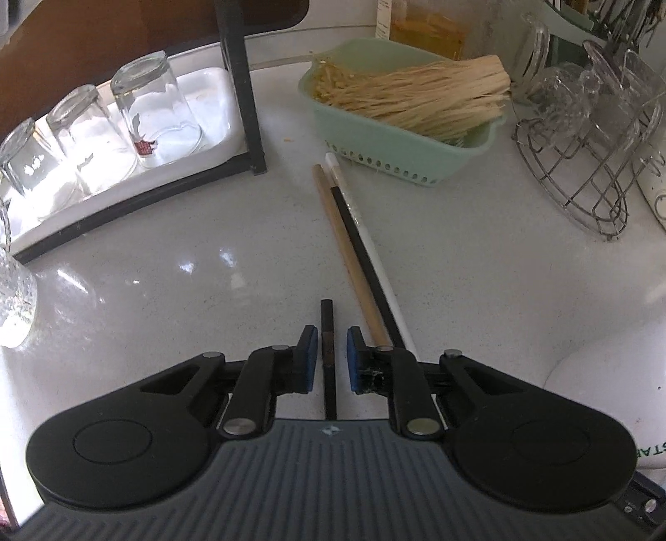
How far is the wooden chopstick @ x=339, y=233 from me, looking through this camera? No need to be exact. Write numbers in words.

Twenty centimetres.

distance the green basket @ x=400, y=150 and the wooden chopstick @ x=339, y=233
No need to be exact. Write numbers in words.

Seven centimetres.

The black chopstick @ x=328, y=333 to the white table @ x=175, y=258, how far? No need to be exact. Write numbers in words.

Twelve centimetres.

Is point x=241, y=423 nearer the camera than the green basket @ x=400, y=150 is? Return a boolean.

True

What depth does the camera see the black chopstick @ x=328, y=333 at? No need to be exact. Write numbers in words.

Eighteen centimetres.

